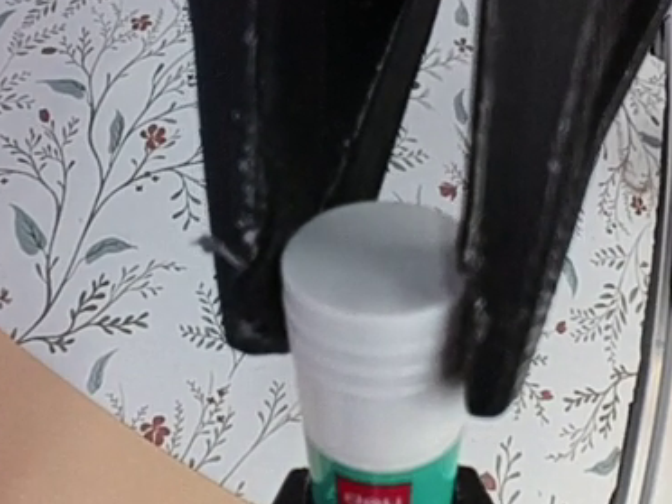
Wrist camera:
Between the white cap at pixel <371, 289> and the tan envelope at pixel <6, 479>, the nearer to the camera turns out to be the white cap.
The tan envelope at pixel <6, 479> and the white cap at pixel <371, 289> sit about 0.272 meters from each other.
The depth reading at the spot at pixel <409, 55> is 0.088 meters.
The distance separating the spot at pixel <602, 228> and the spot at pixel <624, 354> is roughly 0.088 meters.
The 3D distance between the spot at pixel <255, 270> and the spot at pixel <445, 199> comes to 0.317 meters.
